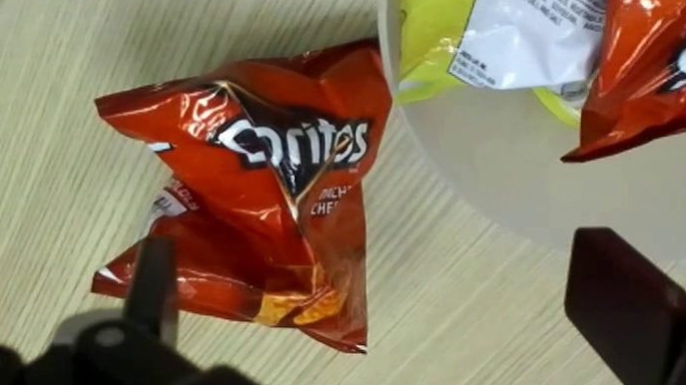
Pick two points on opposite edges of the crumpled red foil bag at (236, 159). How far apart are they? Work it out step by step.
Physical span ≈ 10.0 cm
Edges: (221, 318), (247, 60)
Apparent span = sqrt((247 - 221)^2 + (318 - 60)^2) = 259 px
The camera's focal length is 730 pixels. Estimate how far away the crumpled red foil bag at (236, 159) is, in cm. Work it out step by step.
Distance from the camera = focal length * physical span / apparent span = 730 * 10.0 / 259 = 28.2 cm
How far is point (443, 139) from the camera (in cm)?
25.9
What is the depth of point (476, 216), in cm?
35.8
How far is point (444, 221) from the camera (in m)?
0.358
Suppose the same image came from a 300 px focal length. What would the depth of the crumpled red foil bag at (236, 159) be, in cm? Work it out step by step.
Distance from the camera = focal length * physical span / apparent span = 300 * 10.0 / 259 = 11.6 cm
